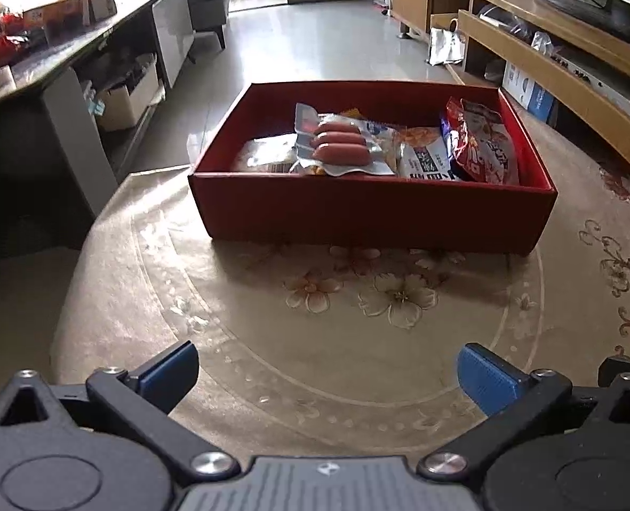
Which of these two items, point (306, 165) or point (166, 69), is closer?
point (306, 165)

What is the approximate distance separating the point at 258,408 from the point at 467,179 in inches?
9.03

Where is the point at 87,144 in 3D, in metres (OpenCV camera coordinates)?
(-0.344, -0.166, 0.509)

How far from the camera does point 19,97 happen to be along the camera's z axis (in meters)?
0.368

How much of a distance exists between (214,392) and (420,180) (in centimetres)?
19.5

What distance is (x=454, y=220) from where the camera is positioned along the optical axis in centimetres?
27.6

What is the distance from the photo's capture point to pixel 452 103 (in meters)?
0.322

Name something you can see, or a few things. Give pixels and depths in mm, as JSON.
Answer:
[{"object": "white packet", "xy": [425, 164], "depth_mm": 333}, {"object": "tablecloth", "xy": [378, 336], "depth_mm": 259}, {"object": "box", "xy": [371, 213], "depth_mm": 284}, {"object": "sausage pack", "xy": [341, 143], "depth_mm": 289}, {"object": "red-and-white bag", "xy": [482, 145], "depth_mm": 289}]

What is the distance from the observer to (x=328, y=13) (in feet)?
6.342

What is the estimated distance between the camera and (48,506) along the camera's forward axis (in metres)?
0.041

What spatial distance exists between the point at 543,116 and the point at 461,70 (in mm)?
328

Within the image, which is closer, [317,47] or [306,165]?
[306,165]

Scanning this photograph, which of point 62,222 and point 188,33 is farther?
point 188,33

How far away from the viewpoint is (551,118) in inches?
26.57

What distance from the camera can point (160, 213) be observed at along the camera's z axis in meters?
0.357

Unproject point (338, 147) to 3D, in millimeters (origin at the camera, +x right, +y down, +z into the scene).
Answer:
(17, -77, 276)

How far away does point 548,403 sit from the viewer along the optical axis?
0.074m

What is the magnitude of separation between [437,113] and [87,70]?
0.765 meters
